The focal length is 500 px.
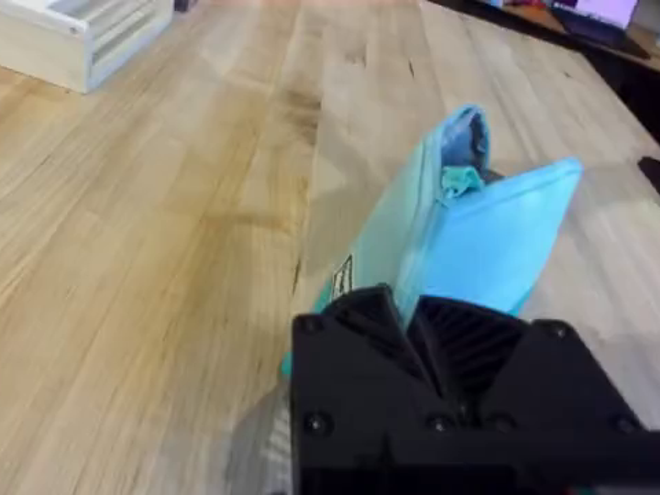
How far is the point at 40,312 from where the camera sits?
0.760 feet

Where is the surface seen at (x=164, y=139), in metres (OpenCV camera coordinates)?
(-0.122, -0.080, 0.360)

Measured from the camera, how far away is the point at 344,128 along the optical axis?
1.481 ft

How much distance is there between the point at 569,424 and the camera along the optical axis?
4.55 inches

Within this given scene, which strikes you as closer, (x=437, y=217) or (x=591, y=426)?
(x=591, y=426)

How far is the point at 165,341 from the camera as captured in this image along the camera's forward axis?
242mm

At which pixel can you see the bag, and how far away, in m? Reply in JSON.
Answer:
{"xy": [494, 227], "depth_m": 0.236}

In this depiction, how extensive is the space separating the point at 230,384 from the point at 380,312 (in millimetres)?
107

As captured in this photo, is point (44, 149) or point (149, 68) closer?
point (44, 149)

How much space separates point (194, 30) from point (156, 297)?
0.360 meters

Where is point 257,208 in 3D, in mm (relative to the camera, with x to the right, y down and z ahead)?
(-49, -27, 337)

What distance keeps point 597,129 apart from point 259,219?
523 mm

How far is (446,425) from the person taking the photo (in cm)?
11.6

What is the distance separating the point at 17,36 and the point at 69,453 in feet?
1.010

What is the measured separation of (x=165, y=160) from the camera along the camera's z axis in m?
0.344

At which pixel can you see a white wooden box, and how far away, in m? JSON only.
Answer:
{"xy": [55, 32], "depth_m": 0.342}

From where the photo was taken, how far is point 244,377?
243 millimetres

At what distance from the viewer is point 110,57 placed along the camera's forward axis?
1.291ft

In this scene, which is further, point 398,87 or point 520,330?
point 398,87
